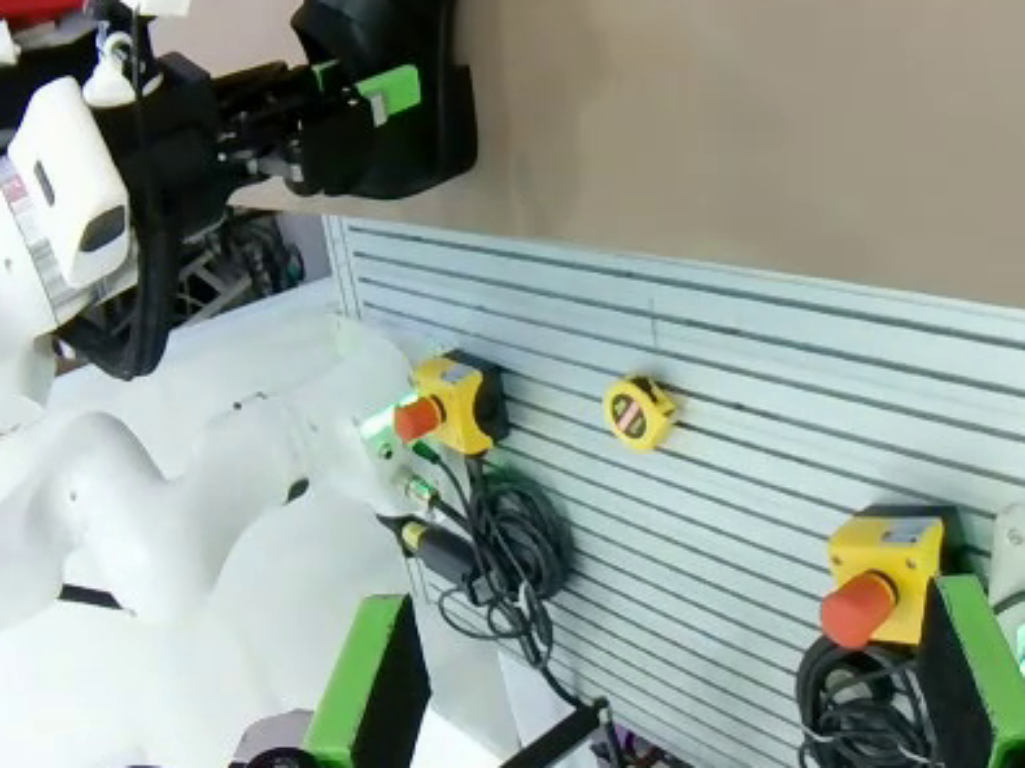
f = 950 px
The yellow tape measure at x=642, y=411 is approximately 0.059 metres in width.
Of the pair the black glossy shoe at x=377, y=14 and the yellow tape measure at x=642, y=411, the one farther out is the yellow tape measure.
